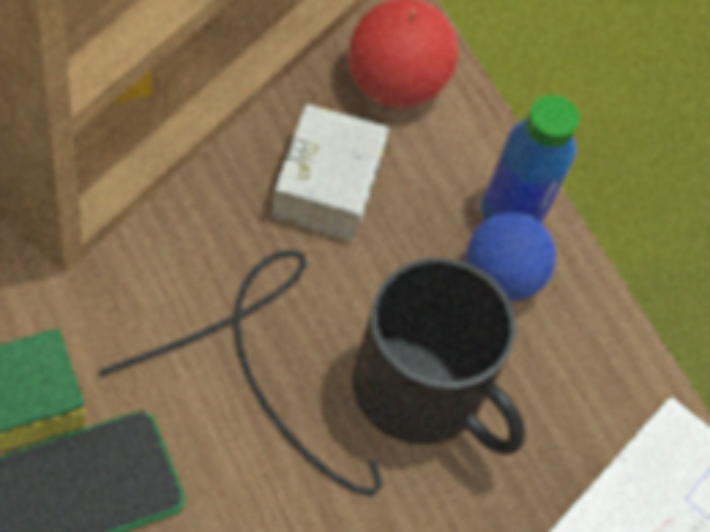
(1) I want to know how far the mug at pixel (443, 345) is from the camera.
Solution: 0.895 m
(2) distance camera the bottle at pixel (533, 162)
Solution: 0.876 m
(3) Depth ordering question: the sponge at pixel (6, 396) in front of the spot at pixel (700, 296) relative to the camera? Answer yes or no.
Solution: yes
(4) From where this photo was taken, how far away is the spot at pixel (151, 167)?
Solution: 0.917 m
(5) Estimate the camera's range to the spot at pixel (247, 511).
Solution: 0.826 m
(6) Report the point-to-point distance between the spot at pixel (206, 132) and the bottle at pixel (533, 162).
Solution: 0.219 m
(7) i need the depth for the spot at pixel (132, 113)
Solution: 0.937 m
(8) How distant is the sponge at pixel (6, 396) from the mug at pixel (443, 345)?
Solution: 0.277 m
